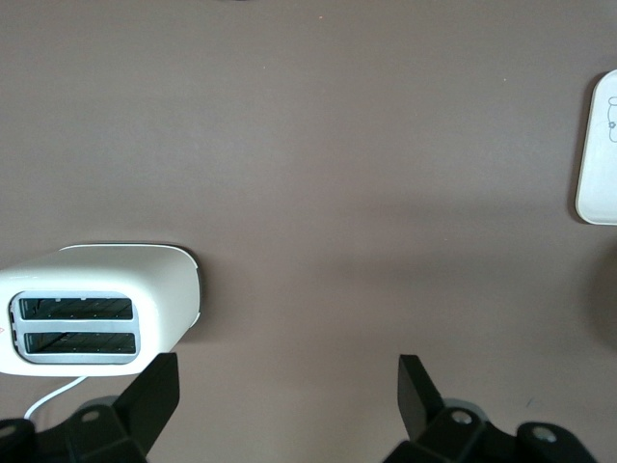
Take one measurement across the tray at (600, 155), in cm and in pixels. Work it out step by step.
Actual span ≈ 20.3 cm
Edges: (595, 84), (595, 224)
Span in the image = 224 - 84 = 140 px
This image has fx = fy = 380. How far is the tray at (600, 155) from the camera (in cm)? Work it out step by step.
Depth = focal length × actual span / span in the image = 380 × 20.3 / 140 = 55.1 cm
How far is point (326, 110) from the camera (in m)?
0.54
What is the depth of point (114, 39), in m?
0.52
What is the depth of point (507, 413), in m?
0.62
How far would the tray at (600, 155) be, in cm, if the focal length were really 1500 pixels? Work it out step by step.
Depth = focal length × actual span / span in the image = 1500 × 20.3 / 140 = 217.5 cm
